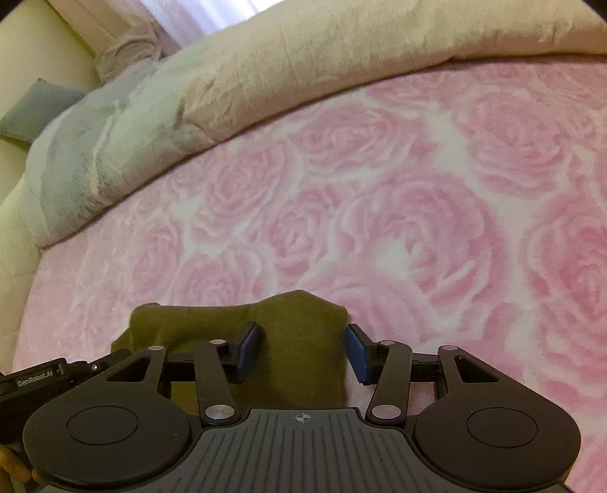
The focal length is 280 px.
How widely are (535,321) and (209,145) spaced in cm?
42.9

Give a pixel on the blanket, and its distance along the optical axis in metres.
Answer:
(417, 197), 0.199 metres

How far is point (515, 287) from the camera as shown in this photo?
13.7 centimetres

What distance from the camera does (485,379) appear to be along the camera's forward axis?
0.067 metres

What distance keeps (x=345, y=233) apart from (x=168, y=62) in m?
0.778

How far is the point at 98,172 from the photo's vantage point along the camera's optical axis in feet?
1.373

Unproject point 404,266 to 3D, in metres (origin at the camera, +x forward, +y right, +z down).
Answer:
(0.179, 0.066, 0.003)

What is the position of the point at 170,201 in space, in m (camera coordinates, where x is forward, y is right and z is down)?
(0.361, -0.190, -0.085)

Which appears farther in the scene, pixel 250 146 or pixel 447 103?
pixel 250 146

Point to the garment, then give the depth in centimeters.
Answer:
(296,341), 13.6 centimeters

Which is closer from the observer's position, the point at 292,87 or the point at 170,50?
the point at 292,87

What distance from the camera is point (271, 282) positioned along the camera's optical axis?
222 mm

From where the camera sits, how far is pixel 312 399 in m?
0.126

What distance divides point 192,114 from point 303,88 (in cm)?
16.5

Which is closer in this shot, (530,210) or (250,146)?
(530,210)

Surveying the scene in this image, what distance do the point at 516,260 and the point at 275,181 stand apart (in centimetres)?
23.0

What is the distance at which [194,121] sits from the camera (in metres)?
0.347

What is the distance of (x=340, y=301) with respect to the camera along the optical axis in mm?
189

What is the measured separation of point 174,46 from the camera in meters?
1.061

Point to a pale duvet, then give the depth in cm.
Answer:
(304,65), 28.0 cm
